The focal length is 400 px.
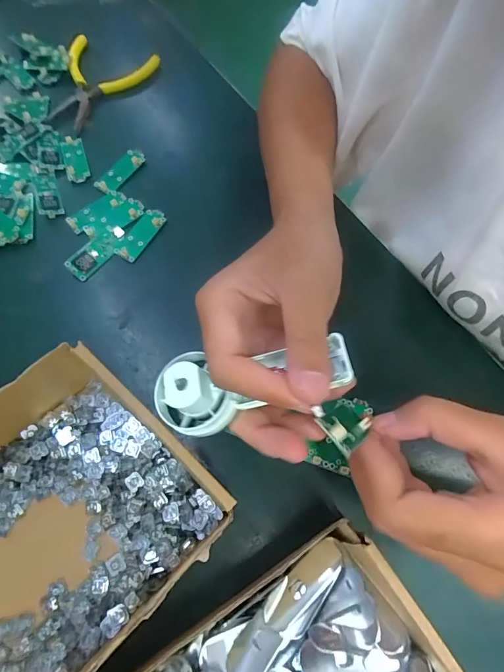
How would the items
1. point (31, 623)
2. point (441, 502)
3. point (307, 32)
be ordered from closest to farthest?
point (441, 502) < point (31, 623) < point (307, 32)

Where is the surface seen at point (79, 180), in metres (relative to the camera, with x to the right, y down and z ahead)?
(-0.149, -0.135, 0.346)

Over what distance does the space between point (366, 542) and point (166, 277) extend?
233mm

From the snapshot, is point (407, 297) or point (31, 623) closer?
point (31, 623)

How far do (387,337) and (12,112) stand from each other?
39.9 cm

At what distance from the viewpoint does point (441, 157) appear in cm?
24.0

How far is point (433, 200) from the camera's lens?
0.258m

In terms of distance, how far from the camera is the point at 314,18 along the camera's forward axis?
0.292 metres

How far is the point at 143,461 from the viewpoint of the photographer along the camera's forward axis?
0.254 meters

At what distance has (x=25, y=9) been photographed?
0.435 metres

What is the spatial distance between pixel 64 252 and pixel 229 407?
0.214m

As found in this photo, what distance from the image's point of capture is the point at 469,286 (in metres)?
0.259

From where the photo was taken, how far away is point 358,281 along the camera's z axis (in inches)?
14.03

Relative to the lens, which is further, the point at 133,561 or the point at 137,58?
the point at 137,58

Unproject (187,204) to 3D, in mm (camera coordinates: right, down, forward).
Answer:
(-57, -116, 354)

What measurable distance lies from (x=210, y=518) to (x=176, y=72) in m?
0.422

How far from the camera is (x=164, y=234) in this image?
1.097ft

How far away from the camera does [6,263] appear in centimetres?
31.4

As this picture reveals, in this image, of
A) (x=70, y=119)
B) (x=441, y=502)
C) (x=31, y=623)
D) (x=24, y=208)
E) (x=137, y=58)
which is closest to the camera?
(x=441, y=502)

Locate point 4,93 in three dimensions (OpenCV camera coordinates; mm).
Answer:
(-240, -235, 387)

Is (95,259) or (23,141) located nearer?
(95,259)

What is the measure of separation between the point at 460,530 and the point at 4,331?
0.996 feet

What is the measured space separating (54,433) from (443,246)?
28.3 centimetres
